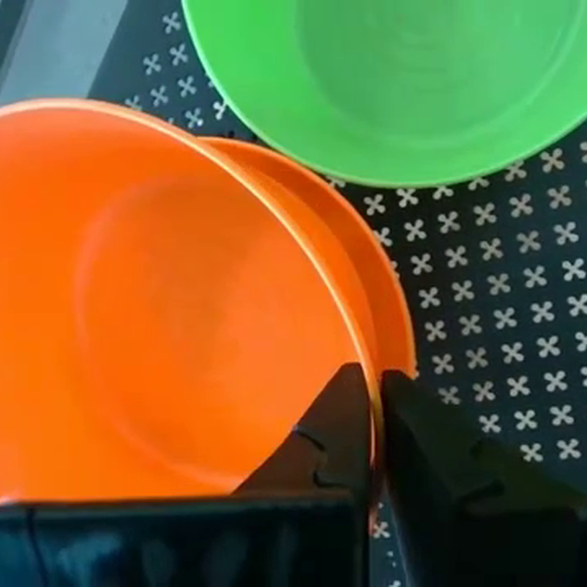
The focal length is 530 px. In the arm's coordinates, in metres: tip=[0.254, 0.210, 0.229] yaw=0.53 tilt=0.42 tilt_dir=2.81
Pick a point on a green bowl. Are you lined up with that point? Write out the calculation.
Green bowl: pixel (410, 92)
Spot straight below the gripper: (423, 348)
Gap right in the picture ≈ -0.002 m
Gap up in the picture ≈ 0.082 m
Picture right, in the arm's axes = (cos(yaw), sin(yaw)) = (cos(0.53), sin(0.53)) = (0.863, 0.506)
Picture up, in the arm's axes = (-sin(yaw), cos(yaw)) = (-0.506, 0.863)
Move = gap right · picture right + gap up · picture up = -0.002 · (0.863, 0.506) + 0.082 · (-0.506, 0.863) = (-0.043, 0.070) m
Goal = tip + move = (0.254, 0.210) + (-0.043, 0.070) = (0.211, 0.280) m
Length of the move = √((-0.043)² + 0.070²) = 0.082 m
Lined up (within 0.02 m)? 0.082 ≥ 0.02, so no
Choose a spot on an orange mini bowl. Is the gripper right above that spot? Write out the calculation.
Orange mini bowl: pixel (126, 308)
Spot straight below the gripper: (423, 348)
Gap right in the picture ≈ -0.074 m
Gap up in the picture ≈ 0.016 m
Picture right, in the arm's axes = (cos(yaw), sin(yaw)) = (cos(0.53), sin(0.53)) = (0.863, 0.506)
Picture up, in the arm's axes = (-sin(yaw), cos(yaw)) = (-0.506, 0.863)
Move = gap right · picture right + gap up · picture up = -0.074 · (0.863, 0.506) + 0.016 · (-0.506, 0.863) = (-0.072, -0.024) m
Goal = tip + move = (0.254, 0.210) + (-0.072, -0.024) = (0.182, 0.186) m
Length of the move = √((-0.072)² + (-0.024)²) = 0.076 m
Lined up (within 0.02 m)? 0.076 ≥ 0.02, so no
